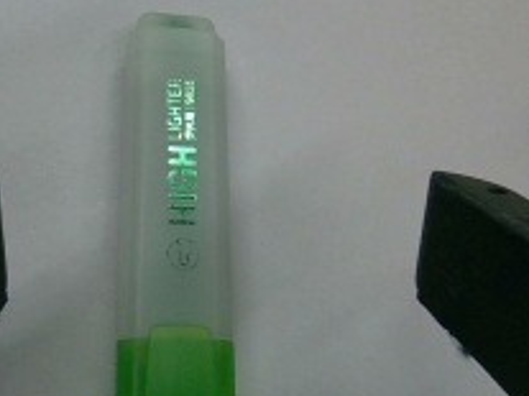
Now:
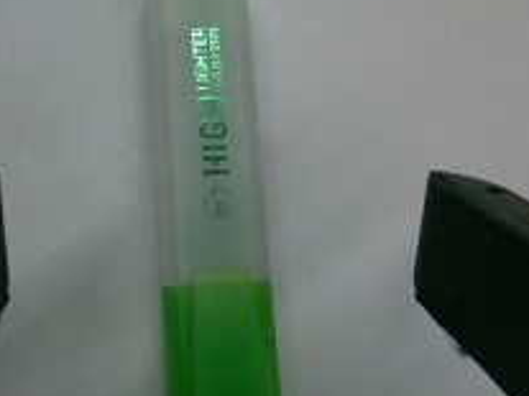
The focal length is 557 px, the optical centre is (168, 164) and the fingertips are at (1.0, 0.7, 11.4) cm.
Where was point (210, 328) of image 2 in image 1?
[164, 387]
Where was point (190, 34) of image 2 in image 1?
[165, 85]
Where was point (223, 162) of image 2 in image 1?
[190, 212]
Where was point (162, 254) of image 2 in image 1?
[120, 305]
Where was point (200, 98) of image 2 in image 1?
[172, 147]
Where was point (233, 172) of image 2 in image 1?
[200, 224]
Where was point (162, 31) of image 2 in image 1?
[138, 81]
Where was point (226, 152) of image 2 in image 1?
[194, 202]
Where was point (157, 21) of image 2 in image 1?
[133, 71]
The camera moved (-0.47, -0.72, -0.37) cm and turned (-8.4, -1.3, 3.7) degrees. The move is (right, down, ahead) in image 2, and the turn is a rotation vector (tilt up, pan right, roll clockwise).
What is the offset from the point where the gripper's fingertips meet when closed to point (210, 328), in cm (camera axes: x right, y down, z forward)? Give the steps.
Same point in image 1: (164, 387)
Lens distortion: small
With the camera's turn undone = (164, 387) rotated by (8.4, 1.3, -3.7) degrees = (188, 296)
Disparity in y = 296 - 328 = -32 px
Pixels from centre = 296 - 164 = 132 px
Depth = (focal length * move down - pixels from centre * move ahead) / disparity = (557 * (-0.72) - 132 * (-0.37)) / (-32) = (-401.04 - (-48.84)) / (-32) = -352.2 / (-32) = 11.0 cm
Right of the camera = (x - centre x) * depth / focal length = (210 - 168) * 11.0 / 557 = 0.8 cm
Down from the camera = (y - centre y) * depth / focal length = (328 - 164) * 11.0 / 557 = 3.2 cm
Offset = (right, down, depth) - fingertips = (0.8, 3.2, 11.0) - (1.0, 0.7, 11.4) = (-0.2, 2.5, -0.4) cm
If I closed now, would that point be between the fingertips? no
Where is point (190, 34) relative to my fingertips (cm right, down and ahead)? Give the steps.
Same point in image 1: (165, 85)
Lens distortion: small
With the camera's turn undone = (165, 85) rotated by (8.4, 1.3, -3.7) degrees = (170, -1)
Disparity in y = -1 - 34 = -35 px
Pixels from centre = -1 - 164 = -165 px
Depth = (focal length * move down - pixels from centre * move ahead) / disparity = (557 * (-0.72) - (-165) * (-0.37)) / (-35) = (-401.04 - 61.05) / (-35) = -462.09 / (-35) = 13.2 cm
Right of the camera = (x - centre x) * depth / focal length = (190 - 168) * 13.2 / 557 = 0.5 cm
Down from the camera = (y - centre y) * depth / focal length = (34 - 164) * 13.2 / 557 = -3.1 cm
Offset = (right, down, depth) - fingertips = (0.5, -3.1, 13.2) - (1.0, 0.7, 11.4) = (-0.5, -3.8, 1.8) cm
If I closed now, would that point be between the fingertips? no
